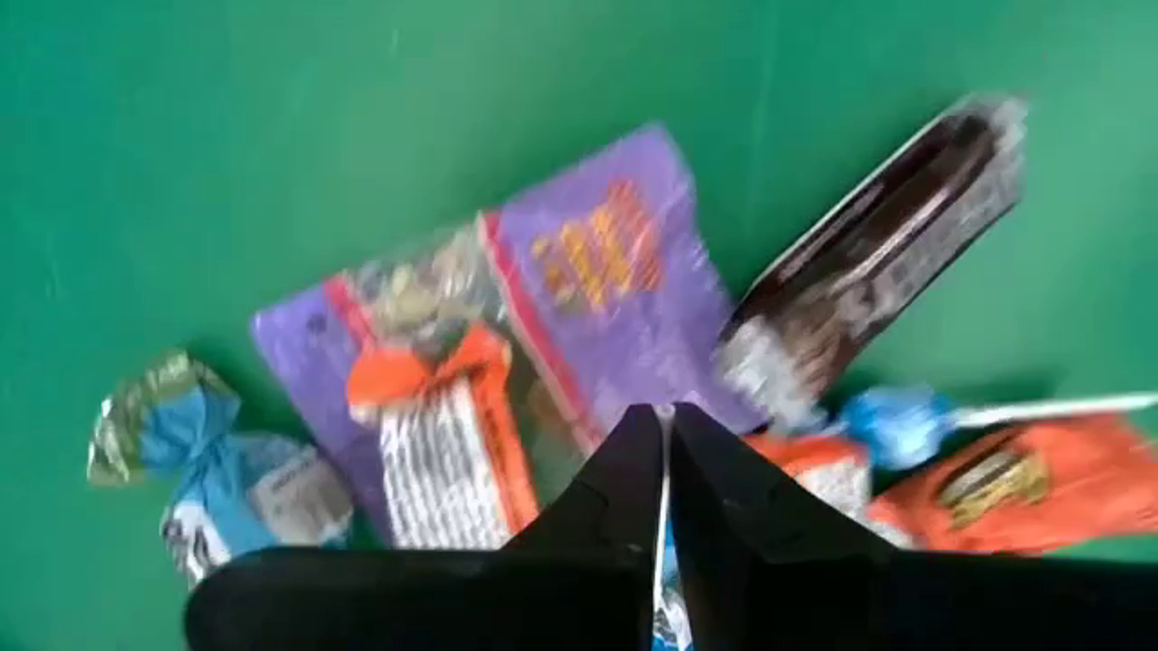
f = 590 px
(1) If the dark brown bar is going to bump into the purple wrapper by moving sideways, it has to move which way in the picture, right or left?
[1] right
[2] left
Solution: [2] left
(2) Someone directly behind the camera, looking where it looks, wants to face the dark brown bar. Should they turn right or left?
[1] right
[2] left
Solution: [1] right
